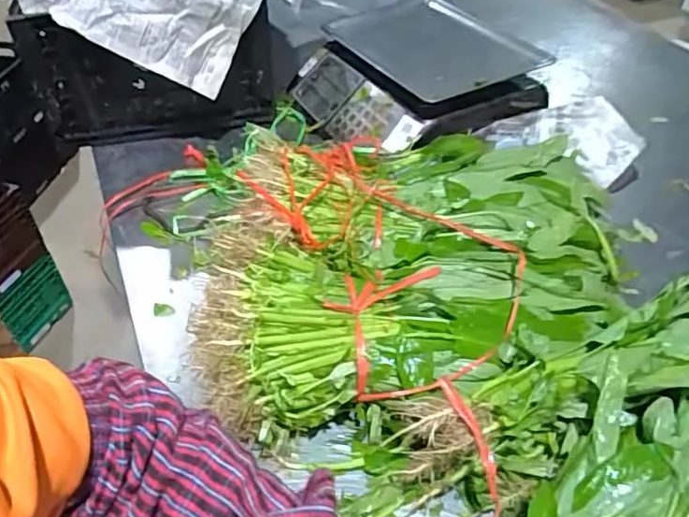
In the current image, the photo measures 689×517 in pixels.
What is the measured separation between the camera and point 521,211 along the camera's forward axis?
29.94 inches

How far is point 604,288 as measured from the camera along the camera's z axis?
2.496 feet

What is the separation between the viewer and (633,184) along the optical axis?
947 mm

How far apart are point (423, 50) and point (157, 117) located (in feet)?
1.59

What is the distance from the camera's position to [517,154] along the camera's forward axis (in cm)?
84.7

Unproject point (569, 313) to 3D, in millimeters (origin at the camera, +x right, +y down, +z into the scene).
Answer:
(248, 63, 681)

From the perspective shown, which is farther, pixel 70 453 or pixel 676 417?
pixel 676 417

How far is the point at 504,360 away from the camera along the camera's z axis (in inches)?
23.38

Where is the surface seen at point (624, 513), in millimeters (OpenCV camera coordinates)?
(224, 207, 490)

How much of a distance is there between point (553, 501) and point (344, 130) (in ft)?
2.19

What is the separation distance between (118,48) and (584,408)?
782 mm

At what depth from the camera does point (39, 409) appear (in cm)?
29.3

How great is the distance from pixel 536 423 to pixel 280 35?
43.22 inches

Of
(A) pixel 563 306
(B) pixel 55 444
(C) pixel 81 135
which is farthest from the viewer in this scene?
(C) pixel 81 135

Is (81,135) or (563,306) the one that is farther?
(81,135)

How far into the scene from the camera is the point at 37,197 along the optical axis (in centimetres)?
215.4

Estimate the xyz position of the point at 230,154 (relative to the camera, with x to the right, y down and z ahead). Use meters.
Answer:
(-0.197, -0.177, 0.985)

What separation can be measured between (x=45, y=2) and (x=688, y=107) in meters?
1.10

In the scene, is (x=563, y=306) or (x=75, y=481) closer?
(x=75, y=481)

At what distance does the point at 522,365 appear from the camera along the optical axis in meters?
0.57

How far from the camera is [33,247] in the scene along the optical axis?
5.221ft

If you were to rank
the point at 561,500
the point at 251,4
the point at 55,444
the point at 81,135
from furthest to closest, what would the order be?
the point at 81,135 > the point at 251,4 > the point at 561,500 > the point at 55,444

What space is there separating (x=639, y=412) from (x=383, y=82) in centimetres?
62.6
